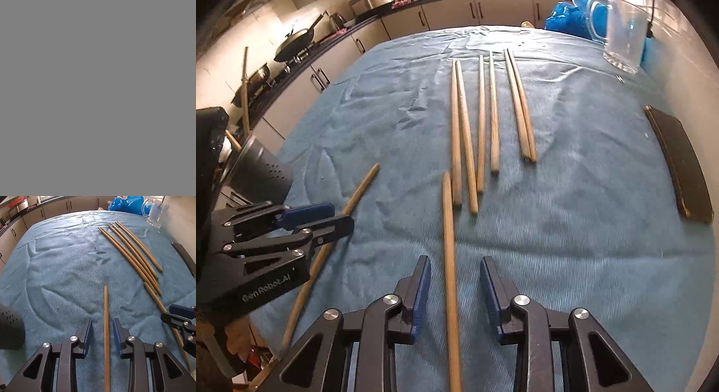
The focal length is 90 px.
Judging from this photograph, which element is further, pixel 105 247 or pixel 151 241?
pixel 151 241

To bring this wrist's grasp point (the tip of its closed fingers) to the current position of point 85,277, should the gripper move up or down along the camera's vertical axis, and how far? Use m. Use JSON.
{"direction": "up", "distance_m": 0.067}

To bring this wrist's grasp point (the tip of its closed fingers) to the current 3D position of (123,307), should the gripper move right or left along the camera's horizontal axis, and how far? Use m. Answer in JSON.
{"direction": "right", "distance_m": 0.032}

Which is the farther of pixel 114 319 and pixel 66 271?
pixel 66 271

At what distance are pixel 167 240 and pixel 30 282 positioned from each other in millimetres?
461

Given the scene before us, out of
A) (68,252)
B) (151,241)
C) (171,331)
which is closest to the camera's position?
(171,331)

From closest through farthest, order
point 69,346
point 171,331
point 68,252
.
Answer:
point 69,346, point 171,331, point 68,252

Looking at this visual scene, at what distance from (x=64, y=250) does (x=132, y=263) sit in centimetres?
15.2

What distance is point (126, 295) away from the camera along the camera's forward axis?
5.69 inches

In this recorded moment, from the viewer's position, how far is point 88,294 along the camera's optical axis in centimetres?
14.4

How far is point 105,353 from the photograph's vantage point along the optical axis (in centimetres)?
10.8

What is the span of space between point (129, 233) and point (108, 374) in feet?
1.083

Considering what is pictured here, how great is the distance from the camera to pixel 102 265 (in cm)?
16.8

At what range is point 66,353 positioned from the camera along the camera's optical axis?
0.058m

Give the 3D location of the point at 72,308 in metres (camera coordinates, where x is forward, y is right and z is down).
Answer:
(0.134, -0.039, 0.021)

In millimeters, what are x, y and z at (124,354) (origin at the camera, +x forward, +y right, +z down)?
(65, 22, 52)

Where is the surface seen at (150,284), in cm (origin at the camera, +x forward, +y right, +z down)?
(15.0, 9.6, -1.7)

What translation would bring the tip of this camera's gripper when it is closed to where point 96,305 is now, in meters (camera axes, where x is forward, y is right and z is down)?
(0.008, -0.009, -0.022)

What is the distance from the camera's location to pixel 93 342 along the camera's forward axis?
115mm

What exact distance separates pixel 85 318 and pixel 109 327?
3.7 centimetres

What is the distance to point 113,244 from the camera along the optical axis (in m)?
0.196

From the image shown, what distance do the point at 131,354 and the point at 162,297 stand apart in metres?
0.130

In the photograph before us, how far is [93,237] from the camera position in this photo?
0.209m

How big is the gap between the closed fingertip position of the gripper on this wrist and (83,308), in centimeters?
3.3

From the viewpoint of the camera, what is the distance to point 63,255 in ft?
0.589

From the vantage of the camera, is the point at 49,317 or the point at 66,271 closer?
the point at 49,317

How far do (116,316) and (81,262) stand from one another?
0.379 ft
